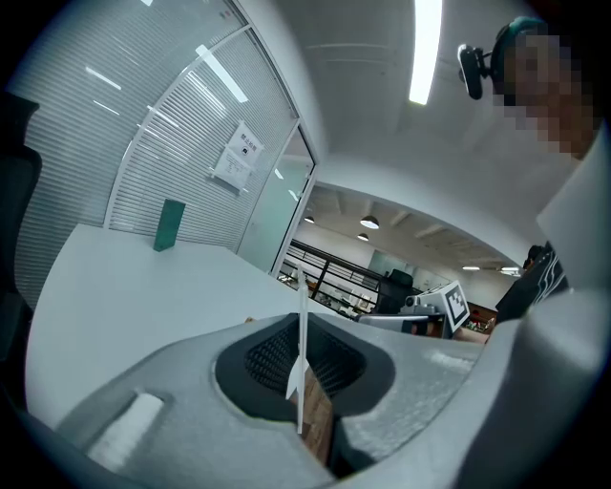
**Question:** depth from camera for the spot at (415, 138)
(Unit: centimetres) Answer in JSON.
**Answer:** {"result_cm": 193.8}

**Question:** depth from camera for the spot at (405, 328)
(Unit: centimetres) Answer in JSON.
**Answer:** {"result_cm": 15.5}

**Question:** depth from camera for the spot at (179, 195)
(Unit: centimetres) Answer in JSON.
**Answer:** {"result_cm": 71.7}

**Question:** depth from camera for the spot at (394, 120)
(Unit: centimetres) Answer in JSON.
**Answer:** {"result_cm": 180.6}

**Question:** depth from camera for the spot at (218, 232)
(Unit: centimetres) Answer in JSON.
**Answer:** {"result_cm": 110.4}

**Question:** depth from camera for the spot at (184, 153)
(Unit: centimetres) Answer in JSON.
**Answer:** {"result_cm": 64.2}

